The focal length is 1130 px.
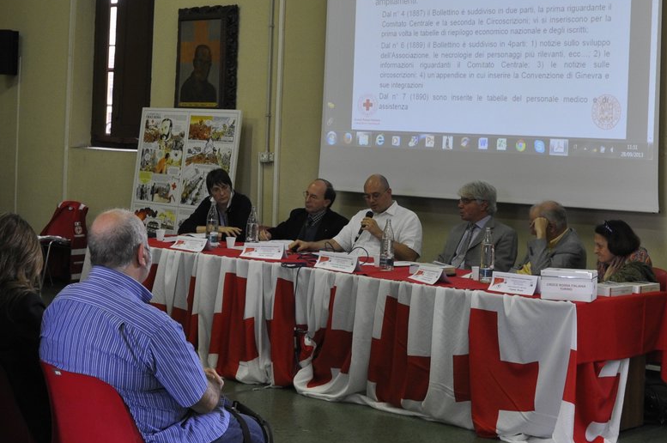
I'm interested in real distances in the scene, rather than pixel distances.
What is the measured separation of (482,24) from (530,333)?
265 cm

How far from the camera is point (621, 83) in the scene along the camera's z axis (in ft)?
20.7

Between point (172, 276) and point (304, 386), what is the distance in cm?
109

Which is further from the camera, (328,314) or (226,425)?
(328,314)

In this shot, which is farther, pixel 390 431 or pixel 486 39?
pixel 486 39

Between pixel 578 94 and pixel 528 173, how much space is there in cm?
57

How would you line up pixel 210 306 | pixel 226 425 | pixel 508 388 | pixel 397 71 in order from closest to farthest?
1. pixel 226 425
2. pixel 508 388
3. pixel 210 306
4. pixel 397 71

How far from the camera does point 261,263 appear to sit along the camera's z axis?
5.97 m

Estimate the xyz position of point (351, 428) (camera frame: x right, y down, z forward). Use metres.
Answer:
(0.08, 0.93, 5.17)

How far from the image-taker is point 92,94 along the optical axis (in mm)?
10194

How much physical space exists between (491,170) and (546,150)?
0.42 m

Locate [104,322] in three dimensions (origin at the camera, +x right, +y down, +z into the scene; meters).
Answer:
(-0.58, 0.25, 2.95)

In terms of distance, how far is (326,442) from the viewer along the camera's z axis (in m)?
4.94

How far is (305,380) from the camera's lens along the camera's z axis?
588 cm

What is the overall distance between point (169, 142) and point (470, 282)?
444cm

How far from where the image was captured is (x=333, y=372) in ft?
18.9

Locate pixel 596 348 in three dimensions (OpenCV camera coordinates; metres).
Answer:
(1.12, 0.54, 4.80)

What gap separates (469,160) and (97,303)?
171 inches

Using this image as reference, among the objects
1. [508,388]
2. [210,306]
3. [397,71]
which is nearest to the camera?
[508,388]

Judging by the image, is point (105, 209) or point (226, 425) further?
point (105, 209)

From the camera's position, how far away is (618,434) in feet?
16.6

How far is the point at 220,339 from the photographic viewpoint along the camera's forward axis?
20.3 ft

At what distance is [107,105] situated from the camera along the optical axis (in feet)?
33.4
